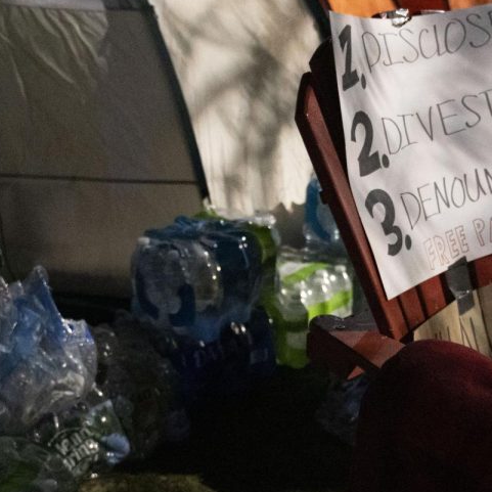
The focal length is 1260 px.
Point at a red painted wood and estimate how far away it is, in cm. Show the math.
Location: (340, 187)
Edges: (313, 55), (392, 334)
Span in pixels = √((392 - 313)² + (334 - 55)²) = 290 px
Actual span ≈ 58.7 cm
Distance from the camera = focal length × actual span / span in pixels = 1260 × 58.7 / 290 = 255.0 cm
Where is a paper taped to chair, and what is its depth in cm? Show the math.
Location: (453, 137)
Edges: (426, 16), (478, 258)
Span in pixels = √((478 - 426)² + (258 - 16)²) = 248 px
Actual span ≈ 53.1 cm
Distance from the camera = focal length × actual span / span in pixels = 1260 × 53.1 / 248 = 269.8 cm
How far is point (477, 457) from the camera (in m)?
2.000
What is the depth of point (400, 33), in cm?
265.5
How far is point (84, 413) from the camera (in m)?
3.504
